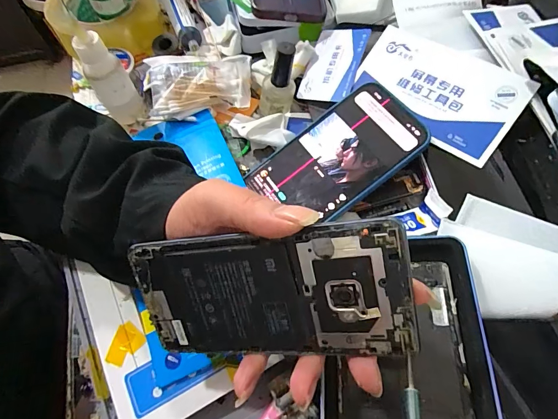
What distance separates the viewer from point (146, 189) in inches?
8.97

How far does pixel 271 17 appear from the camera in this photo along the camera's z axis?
36.1cm

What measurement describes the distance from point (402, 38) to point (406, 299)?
0.26m

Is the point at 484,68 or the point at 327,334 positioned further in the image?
the point at 484,68

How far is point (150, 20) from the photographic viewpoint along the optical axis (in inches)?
16.24

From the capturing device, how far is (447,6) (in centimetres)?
34.5

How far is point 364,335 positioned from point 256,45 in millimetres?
318

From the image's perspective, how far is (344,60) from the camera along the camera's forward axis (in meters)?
0.35

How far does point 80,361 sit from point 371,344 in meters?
0.22

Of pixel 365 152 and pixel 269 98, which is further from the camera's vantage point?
pixel 269 98

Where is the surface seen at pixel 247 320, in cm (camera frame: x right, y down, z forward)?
(-1.8, 6.3, 20.4)

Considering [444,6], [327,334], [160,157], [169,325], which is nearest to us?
[327,334]

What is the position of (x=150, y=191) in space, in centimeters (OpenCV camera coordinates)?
(-8.1, -1.1, 22.6)

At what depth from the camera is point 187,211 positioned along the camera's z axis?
19.5cm

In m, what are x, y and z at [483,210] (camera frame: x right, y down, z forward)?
(0.151, 0.001, 0.265)

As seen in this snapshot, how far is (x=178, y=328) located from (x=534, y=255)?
241mm

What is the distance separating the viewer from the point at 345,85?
0.34m

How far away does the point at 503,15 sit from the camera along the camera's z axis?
0.35 meters

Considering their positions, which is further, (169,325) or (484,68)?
(484,68)

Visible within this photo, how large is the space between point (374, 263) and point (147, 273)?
13.1 centimetres

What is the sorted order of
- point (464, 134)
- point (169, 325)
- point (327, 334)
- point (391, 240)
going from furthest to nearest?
point (464, 134) → point (169, 325) → point (327, 334) → point (391, 240)

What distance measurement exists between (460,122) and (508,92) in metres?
0.04

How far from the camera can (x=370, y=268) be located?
0.565 ft
